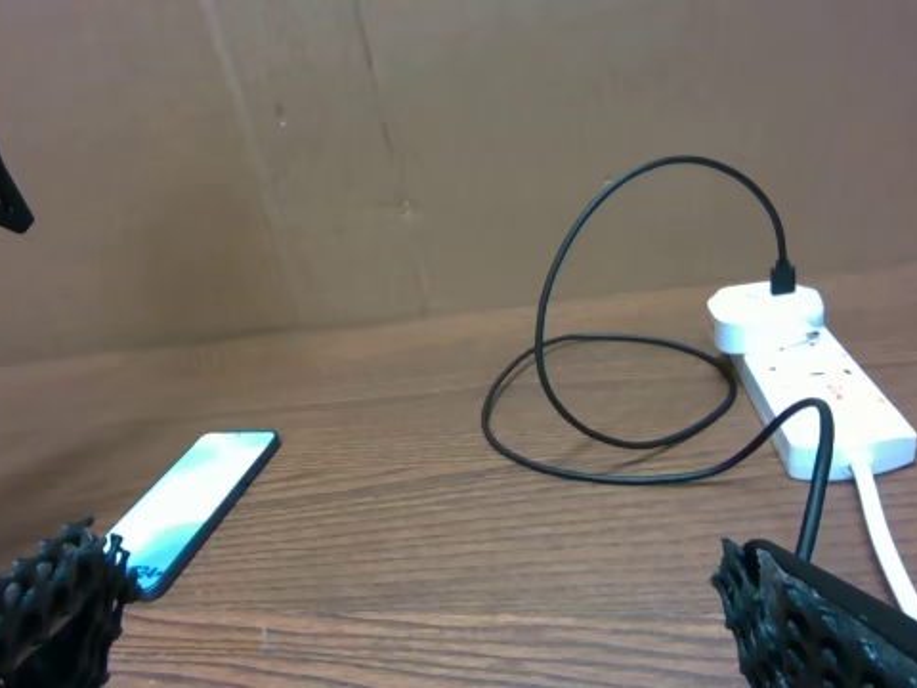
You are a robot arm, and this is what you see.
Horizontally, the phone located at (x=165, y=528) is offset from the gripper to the left.
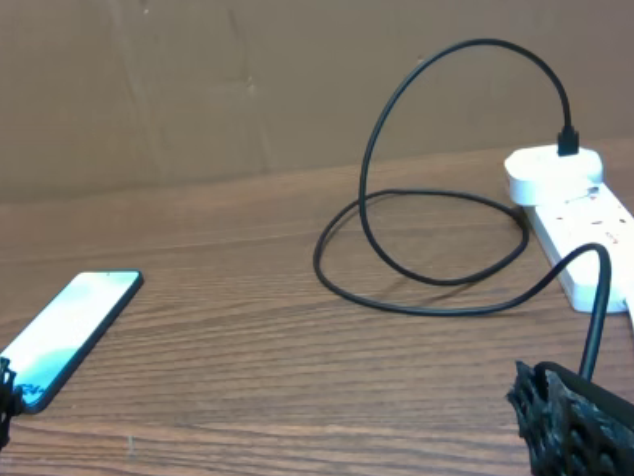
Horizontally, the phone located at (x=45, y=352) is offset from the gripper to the left.
